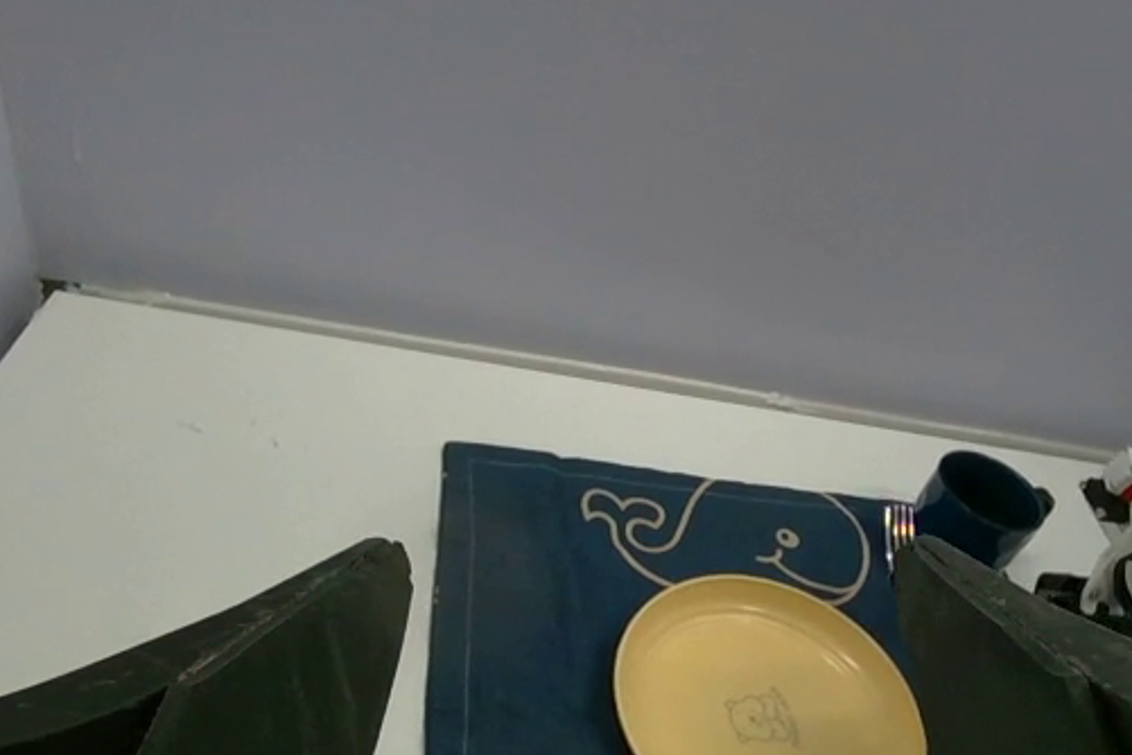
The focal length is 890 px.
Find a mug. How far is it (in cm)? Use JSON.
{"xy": [984, 498], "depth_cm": 70.9}
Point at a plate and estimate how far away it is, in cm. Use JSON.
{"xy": [767, 715], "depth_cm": 55.0}
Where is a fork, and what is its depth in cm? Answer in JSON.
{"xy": [898, 521], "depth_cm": 74.0}
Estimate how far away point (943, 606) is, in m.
0.13
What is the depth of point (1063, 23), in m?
0.66
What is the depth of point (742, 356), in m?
0.82
